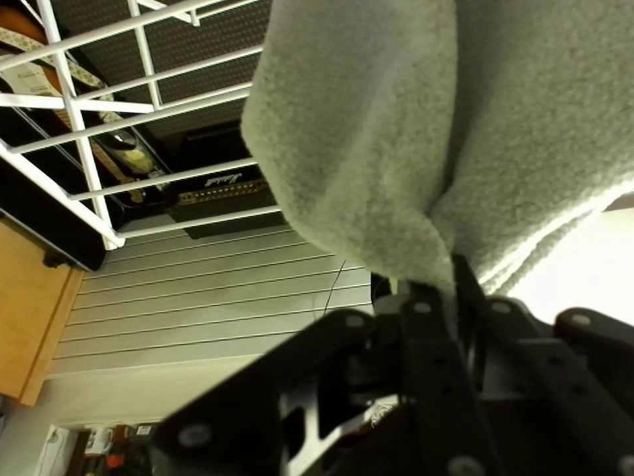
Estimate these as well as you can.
From the viewpoint of this photo, the spot at (12, 417) is 1.986 m away.
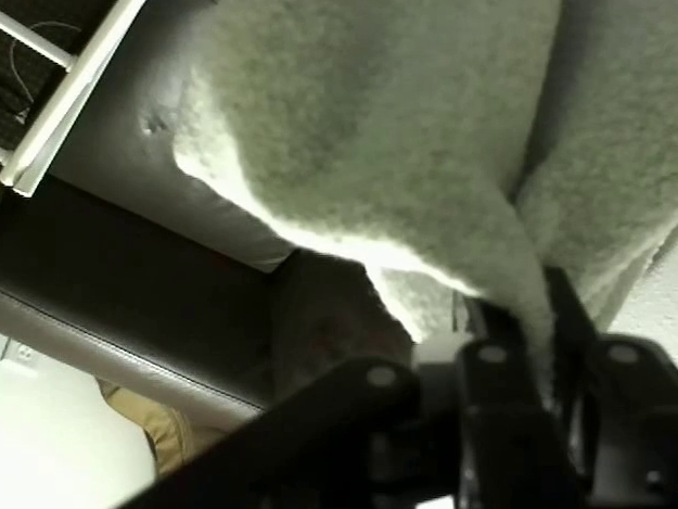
From the viewpoint of this photo, the spot at (358, 157) is 0.152 m away.
